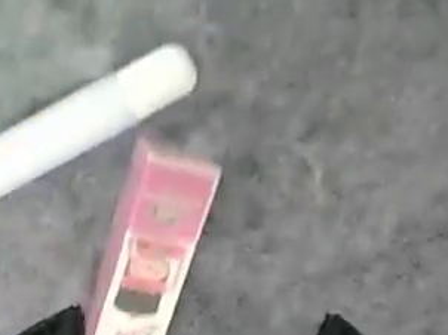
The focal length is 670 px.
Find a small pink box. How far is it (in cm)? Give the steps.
Location: (165, 202)
Edges: (102, 260), (182, 286)
Size in pixels = √((182 − 102)² + (286 − 260)²) = 84 px
Physical size ≈ 2.0 cm
Depth = focal length × physical size / size in pixels = 670 × 2.0 / 84 = 16.0 cm
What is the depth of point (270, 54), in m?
0.145
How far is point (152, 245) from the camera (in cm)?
15.0
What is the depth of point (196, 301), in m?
0.166
